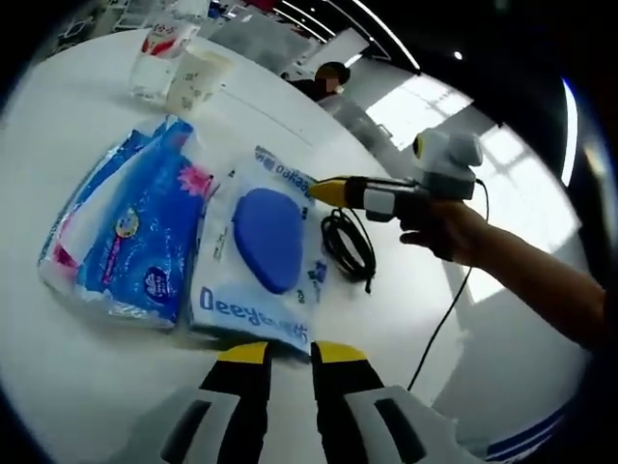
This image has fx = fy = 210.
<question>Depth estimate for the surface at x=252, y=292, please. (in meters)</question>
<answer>0.154 meters.</answer>
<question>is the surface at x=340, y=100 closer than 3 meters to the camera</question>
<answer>Yes.</answer>
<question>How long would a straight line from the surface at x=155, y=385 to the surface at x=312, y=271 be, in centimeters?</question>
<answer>18.7 centimeters.</answer>
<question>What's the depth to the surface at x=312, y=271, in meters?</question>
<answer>0.226 meters.</answer>
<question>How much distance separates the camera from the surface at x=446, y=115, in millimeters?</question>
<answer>2307 millimeters.</answer>
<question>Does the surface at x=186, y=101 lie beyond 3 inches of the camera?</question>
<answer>Yes.</answer>
